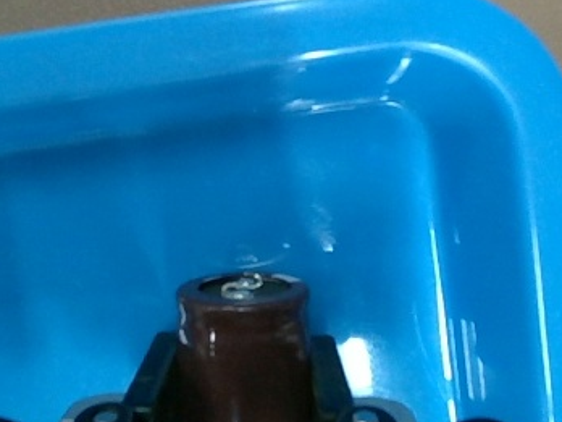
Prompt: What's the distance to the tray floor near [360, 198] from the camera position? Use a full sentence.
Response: The tray floor near [360, 198] is at a depth of 15.6 cm.

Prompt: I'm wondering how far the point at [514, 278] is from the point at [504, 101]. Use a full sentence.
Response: The distance separating the point at [504, 101] and the point at [514, 278] is roughly 4.1 cm.

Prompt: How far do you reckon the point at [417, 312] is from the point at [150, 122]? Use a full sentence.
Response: Taking depth into account, the point at [417, 312] and the point at [150, 122] are 8.2 cm apart.

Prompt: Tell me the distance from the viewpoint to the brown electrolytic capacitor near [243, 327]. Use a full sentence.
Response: From where the picture was taken, the brown electrolytic capacitor near [243, 327] is about 12.8 cm away.

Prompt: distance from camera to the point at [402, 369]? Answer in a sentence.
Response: The camera's distance to the point at [402, 369] comes out to 16.6 cm.

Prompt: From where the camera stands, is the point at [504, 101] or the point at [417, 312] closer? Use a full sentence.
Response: The nearer to the camera, of the point at [504, 101] and the point at [417, 312], is the point at [504, 101].

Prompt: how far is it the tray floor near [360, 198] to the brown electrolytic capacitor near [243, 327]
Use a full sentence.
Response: Taking depth into account, the tray floor near [360, 198] and the brown electrolytic capacitor near [243, 327] are 4.7 cm apart.

